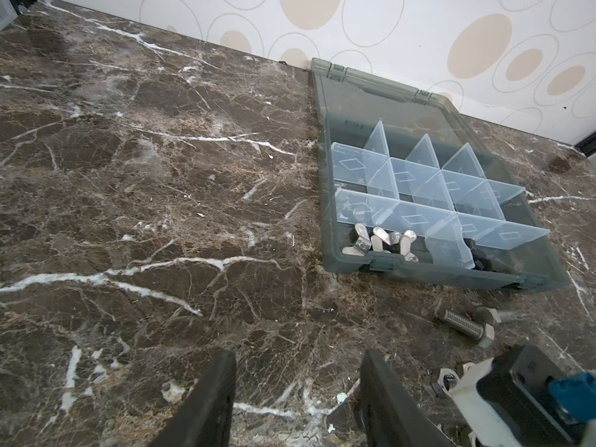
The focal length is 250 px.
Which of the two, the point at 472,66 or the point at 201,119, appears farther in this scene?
the point at 472,66

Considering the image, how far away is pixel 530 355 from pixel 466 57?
0.56m

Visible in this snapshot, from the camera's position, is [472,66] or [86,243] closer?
[86,243]

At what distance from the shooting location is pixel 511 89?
54.3 centimetres

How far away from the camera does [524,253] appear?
1.127ft

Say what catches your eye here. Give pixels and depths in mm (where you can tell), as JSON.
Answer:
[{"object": "box lid", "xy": [380, 100], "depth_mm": 476}, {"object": "silver nut", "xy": [445, 383]}]

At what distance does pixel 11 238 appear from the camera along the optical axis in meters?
0.21

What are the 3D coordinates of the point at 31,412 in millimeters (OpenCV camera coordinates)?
(-179, 119, 167)

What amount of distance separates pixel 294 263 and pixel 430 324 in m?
0.16

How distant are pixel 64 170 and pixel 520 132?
2.704 feet

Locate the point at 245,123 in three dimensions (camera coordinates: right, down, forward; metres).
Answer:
(-0.074, -0.131, 0.353)

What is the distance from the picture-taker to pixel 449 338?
0.903ft

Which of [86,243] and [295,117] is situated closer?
[86,243]

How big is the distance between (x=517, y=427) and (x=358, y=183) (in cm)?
26.8

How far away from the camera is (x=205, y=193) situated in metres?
0.28

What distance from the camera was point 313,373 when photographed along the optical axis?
22.3 cm

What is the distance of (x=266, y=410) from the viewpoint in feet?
0.66

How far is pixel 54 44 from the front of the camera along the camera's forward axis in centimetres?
33.2
